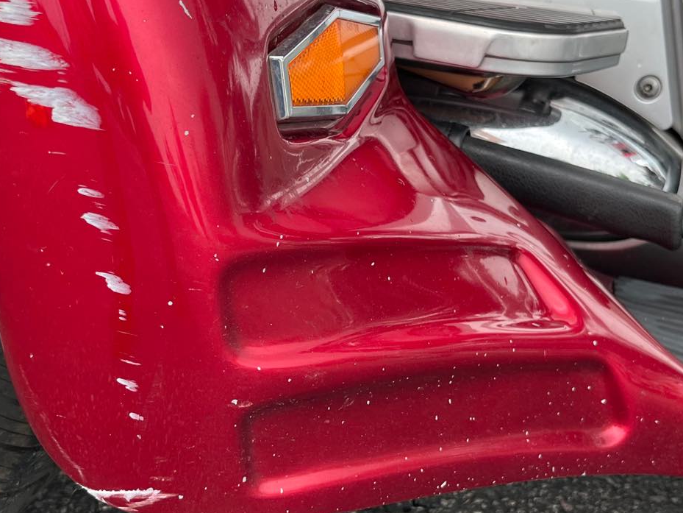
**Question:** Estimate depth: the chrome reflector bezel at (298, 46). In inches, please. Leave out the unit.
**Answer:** 29.7

